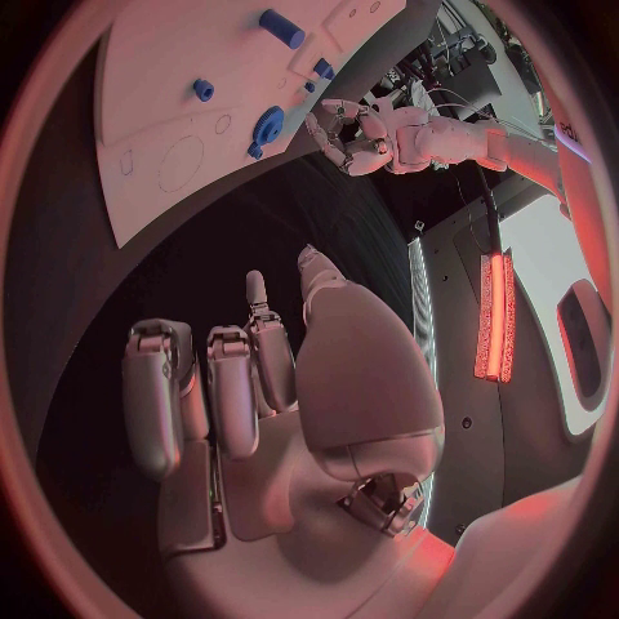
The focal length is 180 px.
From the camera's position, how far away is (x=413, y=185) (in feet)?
6.608

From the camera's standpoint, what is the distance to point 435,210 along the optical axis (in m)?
2.077

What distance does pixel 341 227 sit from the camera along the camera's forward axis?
44.80 inches

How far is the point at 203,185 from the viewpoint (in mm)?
204

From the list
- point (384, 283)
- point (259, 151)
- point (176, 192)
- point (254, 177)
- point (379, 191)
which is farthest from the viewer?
point (379, 191)

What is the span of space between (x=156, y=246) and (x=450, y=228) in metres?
3.083

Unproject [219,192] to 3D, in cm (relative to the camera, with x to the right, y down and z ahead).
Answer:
(-17.1, -18.9, 29.8)

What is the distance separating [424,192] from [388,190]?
1.978 ft

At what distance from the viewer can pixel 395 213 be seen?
7.222 feet

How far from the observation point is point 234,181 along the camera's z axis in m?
0.315

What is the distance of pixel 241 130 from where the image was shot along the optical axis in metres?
0.184

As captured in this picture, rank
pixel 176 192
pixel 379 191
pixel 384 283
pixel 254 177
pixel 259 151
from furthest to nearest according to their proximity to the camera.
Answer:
1. pixel 379 191
2. pixel 384 283
3. pixel 254 177
4. pixel 259 151
5. pixel 176 192

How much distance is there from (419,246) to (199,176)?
2800 millimetres

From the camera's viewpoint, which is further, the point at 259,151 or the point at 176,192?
the point at 259,151

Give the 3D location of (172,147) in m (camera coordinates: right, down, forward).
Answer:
(-0.129, -0.126, 0.111)

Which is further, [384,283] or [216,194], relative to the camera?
[384,283]

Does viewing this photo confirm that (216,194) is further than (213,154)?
Yes

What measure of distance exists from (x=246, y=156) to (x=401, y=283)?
1.917 metres

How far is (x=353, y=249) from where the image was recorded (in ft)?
3.866

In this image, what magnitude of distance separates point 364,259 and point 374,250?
11.10 inches

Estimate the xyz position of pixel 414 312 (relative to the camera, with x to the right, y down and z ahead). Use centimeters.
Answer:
(126.2, 3.3, 176.6)

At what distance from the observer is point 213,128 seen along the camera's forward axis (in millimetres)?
139

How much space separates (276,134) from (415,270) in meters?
2.407
